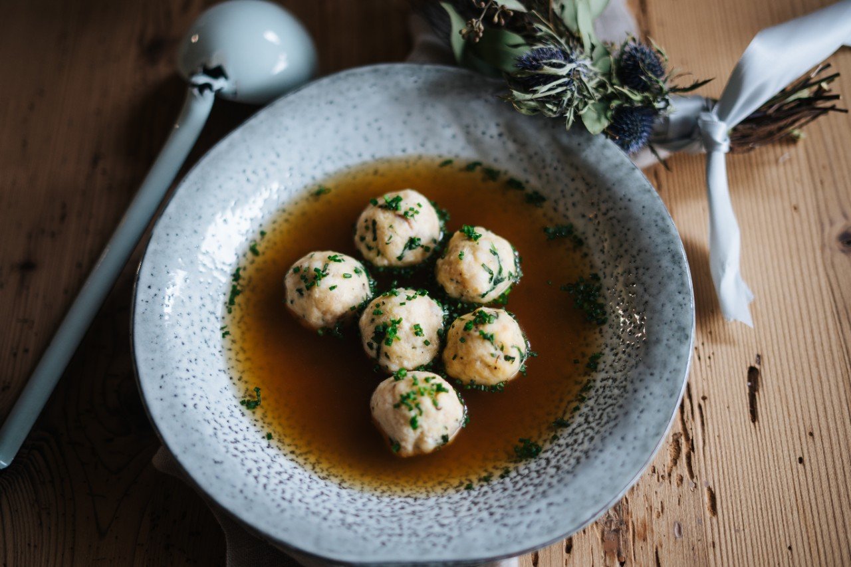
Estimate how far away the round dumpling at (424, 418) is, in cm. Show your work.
Endpoints: (395, 373), (441, 447)
Real span ≈ 3.5 cm
Apparent span = √((441 - 395)² + (447 - 373)²) = 87 px
Focal length ≈ 930 px
Depth = focal length × real span / apparent span = 930 × 3.5 / 87 = 37.4 cm
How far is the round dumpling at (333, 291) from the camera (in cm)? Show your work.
Endpoints: (284, 290), (372, 290)
Real span ≈ 3.8 cm
Apparent span = 372 - 284 = 88 px
Depth = focal length × real span / apparent span = 930 × 3.8 / 88 = 40.2 cm
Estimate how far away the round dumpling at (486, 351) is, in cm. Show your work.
Endpoints: (443, 350), (530, 350)
Real span ≈ 3.6 cm
Apparent span = 530 - 443 = 87 px
Depth = focal length × real span / apparent span = 930 × 3.6 / 87 = 38.5 cm
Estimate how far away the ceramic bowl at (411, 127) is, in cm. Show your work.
Endpoints: (132, 313), (693, 313)
Real span ≈ 23.6 cm
Apparent span = 693 - 132 = 561 px
Depth = focal length × real span / apparent span = 930 × 23.6 / 561 = 39.1 cm
